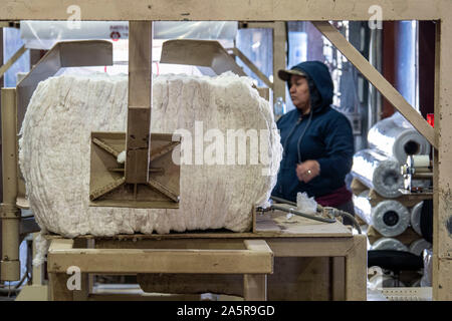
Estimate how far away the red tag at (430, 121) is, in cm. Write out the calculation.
Endpoints: (431, 113), (431, 126)
Physical span ≈ 9.8 cm
Span in the image = 126 − 113 = 13 px
Focal length ≈ 690 px
Depth = focal length × physical span / span in the image = 690 × 9.8 / 13 = 520.2 cm
